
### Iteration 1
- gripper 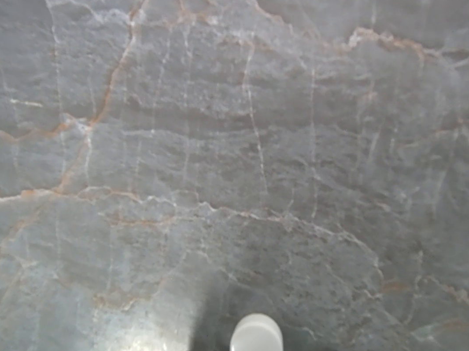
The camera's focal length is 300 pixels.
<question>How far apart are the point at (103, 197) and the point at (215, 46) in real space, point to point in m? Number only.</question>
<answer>0.059</answer>
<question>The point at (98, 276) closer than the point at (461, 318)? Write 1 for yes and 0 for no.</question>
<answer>0</answer>
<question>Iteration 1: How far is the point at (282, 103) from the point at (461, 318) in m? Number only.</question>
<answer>0.083</answer>

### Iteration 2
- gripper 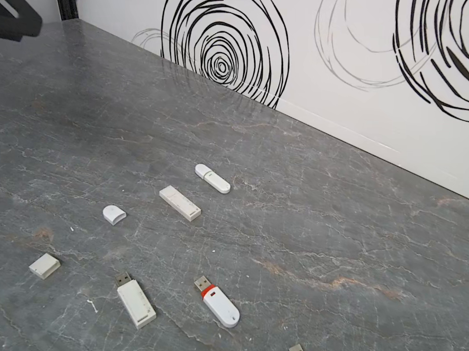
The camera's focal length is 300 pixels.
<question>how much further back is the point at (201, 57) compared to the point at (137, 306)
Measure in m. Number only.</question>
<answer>0.427</answer>
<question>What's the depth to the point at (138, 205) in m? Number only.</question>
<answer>0.363</answer>
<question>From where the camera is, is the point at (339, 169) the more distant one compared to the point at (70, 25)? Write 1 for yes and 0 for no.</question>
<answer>0</answer>

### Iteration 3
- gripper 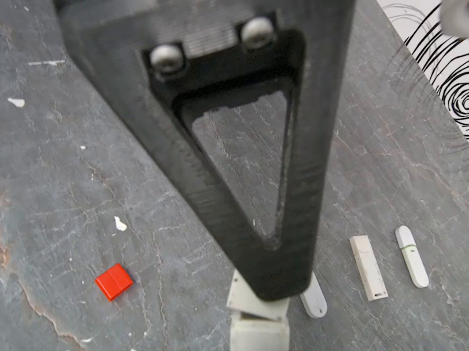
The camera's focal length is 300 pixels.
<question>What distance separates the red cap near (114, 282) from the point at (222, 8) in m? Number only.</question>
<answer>0.175</answer>
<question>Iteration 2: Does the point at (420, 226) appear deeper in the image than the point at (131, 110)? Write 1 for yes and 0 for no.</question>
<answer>0</answer>
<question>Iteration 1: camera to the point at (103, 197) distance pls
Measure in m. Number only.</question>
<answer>0.103</answer>
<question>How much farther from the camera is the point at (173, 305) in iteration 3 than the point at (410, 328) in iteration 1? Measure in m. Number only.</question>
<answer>0.115</answer>
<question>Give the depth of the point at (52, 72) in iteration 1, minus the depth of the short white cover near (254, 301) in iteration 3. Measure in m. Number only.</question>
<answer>0.023</answer>
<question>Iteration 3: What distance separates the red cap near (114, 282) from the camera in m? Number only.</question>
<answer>0.190</answer>
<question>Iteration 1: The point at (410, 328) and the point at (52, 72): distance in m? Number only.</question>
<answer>0.139</answer>
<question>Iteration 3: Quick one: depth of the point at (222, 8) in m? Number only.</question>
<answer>0.064</answer>
